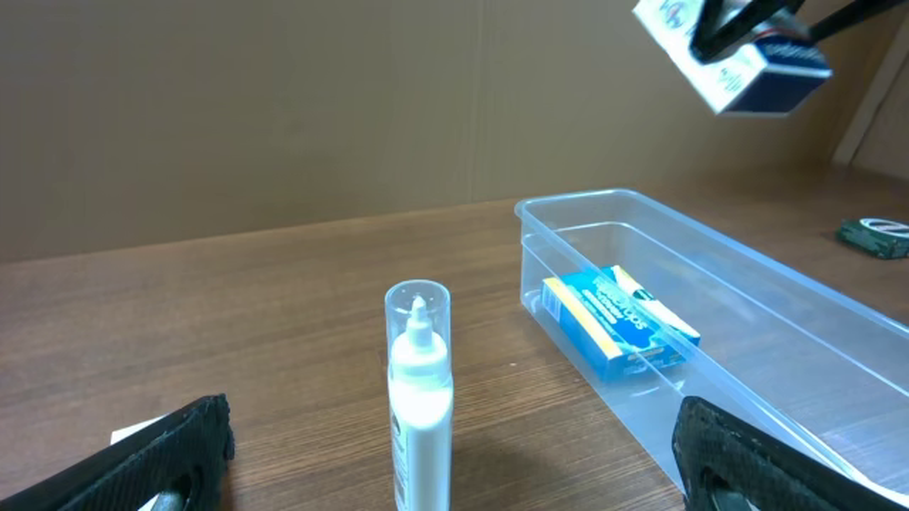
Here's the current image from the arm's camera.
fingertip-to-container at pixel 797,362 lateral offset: 23.8 cm right
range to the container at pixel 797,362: 31.7 cm
